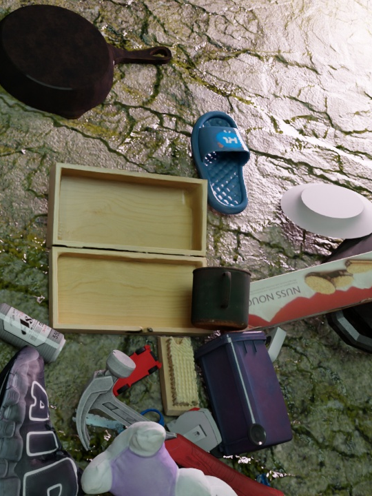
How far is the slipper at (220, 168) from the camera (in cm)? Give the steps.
Edges: (206, 112), (241, 212)
Physical size across the line of sight ~ 18.5 cm
Size in the image = sqrt((241 - 206)**2 + (212 - 112)**2) = 106 px
Focal length ~ 630 px
Distance = focal length * physical size / size in the image = 630 * 18.5 / 106 = 110.0 cm
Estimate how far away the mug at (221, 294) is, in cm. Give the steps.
Edges: (220, 266), (221, 330)
Physical size across the line of sight ~ 9.1 cm
Size in the image = sqrt((221 - 220)**2 + (330 - 266)**2) = 64 px
Distance = focal length * physical size / size in the image = 630 * 9.1 / 64 = 89.6 cm
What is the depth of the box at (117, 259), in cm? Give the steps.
Edges: (125, 170), (125, 333)
Physical size across the line of sight ~ 24.5 cm
Size in the image = 333 - 170 = 163 px
Distance = focal length * physical size / size in the image = 630 * 24.5 / 163 = 94.7 cm
